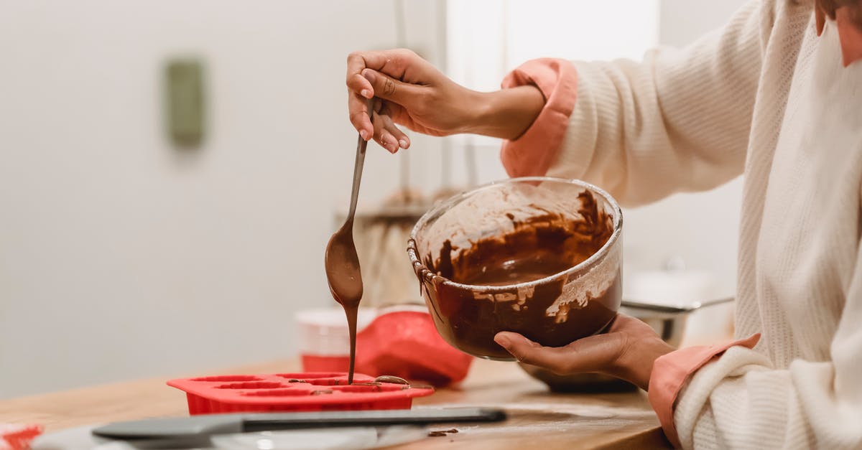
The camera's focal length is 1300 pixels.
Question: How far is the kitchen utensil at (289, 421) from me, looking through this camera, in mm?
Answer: Its depth is about 895 millimetres.

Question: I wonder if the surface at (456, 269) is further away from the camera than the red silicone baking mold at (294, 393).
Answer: yes

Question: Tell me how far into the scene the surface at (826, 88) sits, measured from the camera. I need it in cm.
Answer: Maybe 97.8 centimetres.

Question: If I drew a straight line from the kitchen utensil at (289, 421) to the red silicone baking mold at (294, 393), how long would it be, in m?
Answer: Best guess: 0.072 metres.

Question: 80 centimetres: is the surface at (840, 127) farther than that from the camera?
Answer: yes

